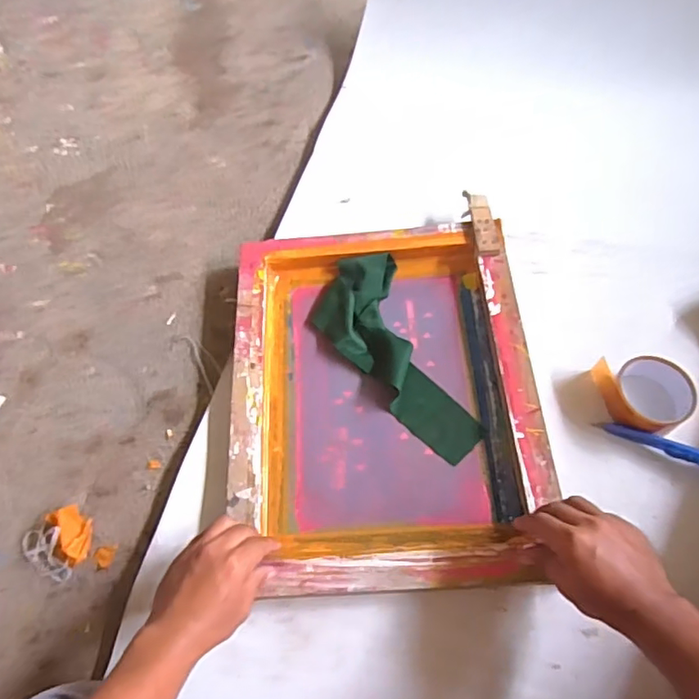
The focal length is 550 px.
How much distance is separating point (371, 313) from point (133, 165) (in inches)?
19.33

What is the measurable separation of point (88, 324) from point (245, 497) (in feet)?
1.177

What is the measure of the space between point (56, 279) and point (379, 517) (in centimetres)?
60.7

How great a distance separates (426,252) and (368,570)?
0.423 metres

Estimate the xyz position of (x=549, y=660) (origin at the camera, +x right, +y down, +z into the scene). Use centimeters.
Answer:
(19.9, 30.9, 55.7)

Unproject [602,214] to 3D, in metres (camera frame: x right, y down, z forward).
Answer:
(0.354, -0.190, 0.778)

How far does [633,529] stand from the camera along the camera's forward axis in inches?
20.15

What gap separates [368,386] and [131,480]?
0.322 m

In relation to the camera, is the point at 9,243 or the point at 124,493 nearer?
the point at 124,493

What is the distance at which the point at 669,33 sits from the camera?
83.2 centimetres

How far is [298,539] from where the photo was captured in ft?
2.077

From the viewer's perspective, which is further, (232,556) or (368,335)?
(368,335)

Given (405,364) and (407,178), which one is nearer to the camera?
(405,364)

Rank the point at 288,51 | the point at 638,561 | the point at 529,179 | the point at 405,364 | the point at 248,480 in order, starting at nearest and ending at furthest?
the point at 638,561, the point at 248,480, the point at 405,364, the point at 529,179, the point at 288,51

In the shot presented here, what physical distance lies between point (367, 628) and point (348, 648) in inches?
1.08

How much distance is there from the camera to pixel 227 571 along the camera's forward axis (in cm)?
50.5

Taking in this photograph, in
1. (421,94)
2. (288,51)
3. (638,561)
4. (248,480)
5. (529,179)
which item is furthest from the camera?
(288,51)

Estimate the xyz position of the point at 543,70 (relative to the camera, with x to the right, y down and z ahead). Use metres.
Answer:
(0.309, -0.444, 0.876)

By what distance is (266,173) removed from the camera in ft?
2.974

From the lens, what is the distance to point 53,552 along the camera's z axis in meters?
0.634

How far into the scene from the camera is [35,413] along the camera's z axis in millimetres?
725

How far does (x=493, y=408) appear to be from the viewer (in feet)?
2.250

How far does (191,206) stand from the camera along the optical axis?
34.40 inches
